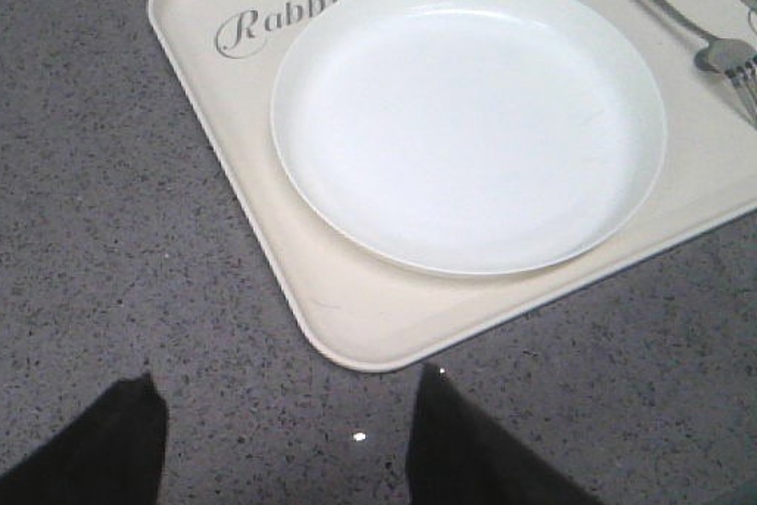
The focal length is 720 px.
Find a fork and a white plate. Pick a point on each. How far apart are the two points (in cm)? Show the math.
Fork: at (725, 56), depth ≈ 37.3 cm
White plate: at (470, 122), depth ≈ 36.2 cm
Gap across the image ≈ 13.8 cm
Depth gap = 37.3 - 36.2 = 1.1 cm
Total distance = √(gap across the image² + depth gap²) = √(13.8² + 1.1²) = 13.8 cm
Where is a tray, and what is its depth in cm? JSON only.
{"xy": [229, 12], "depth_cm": 41.0}
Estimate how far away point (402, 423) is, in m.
0.29
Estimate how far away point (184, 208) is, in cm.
35.0
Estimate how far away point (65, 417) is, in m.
0.30
